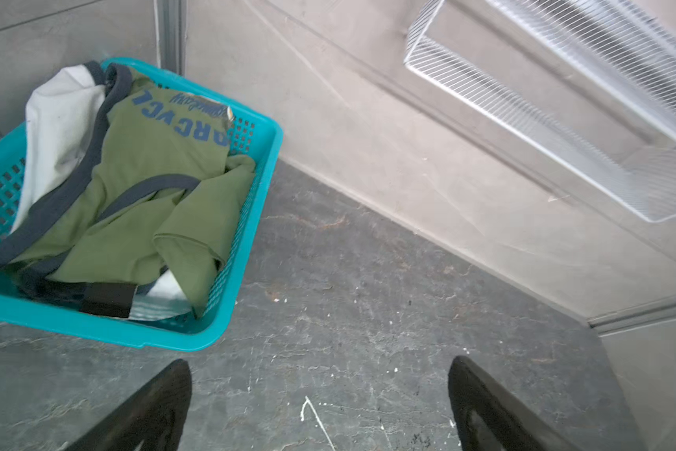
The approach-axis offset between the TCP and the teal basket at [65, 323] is 9.4 centimetres.
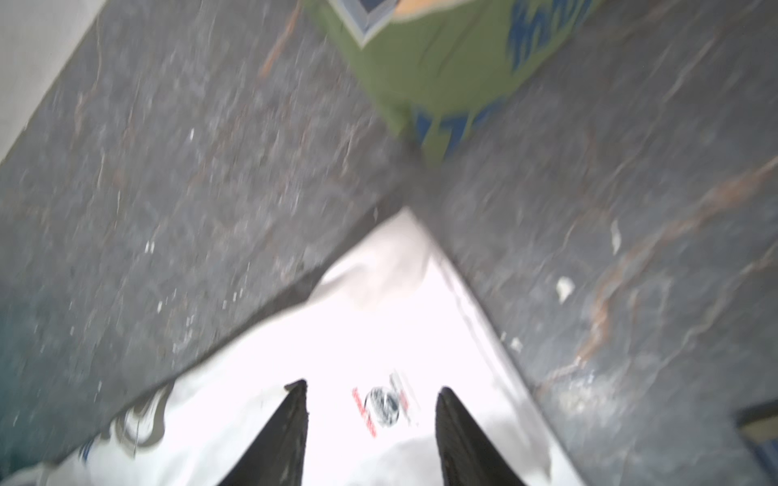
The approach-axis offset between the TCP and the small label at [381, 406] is 5.7 centimetres.
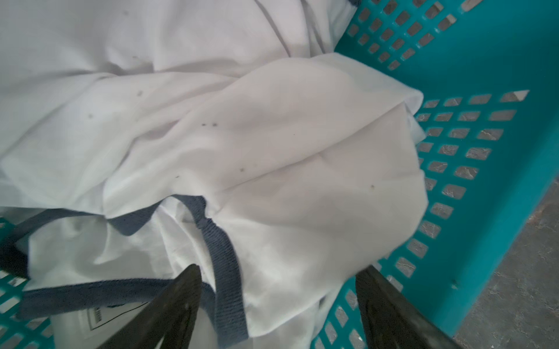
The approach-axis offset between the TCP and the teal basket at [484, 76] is 5.3 centimetres.
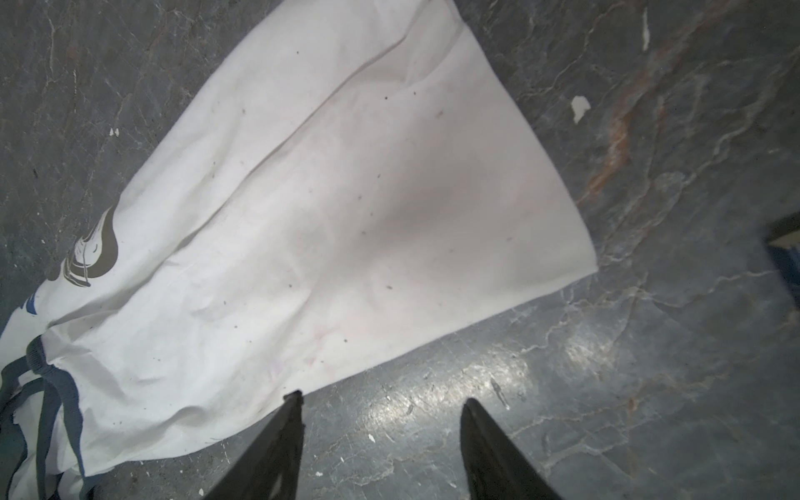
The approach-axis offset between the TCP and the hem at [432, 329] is 6.6 centimetres.
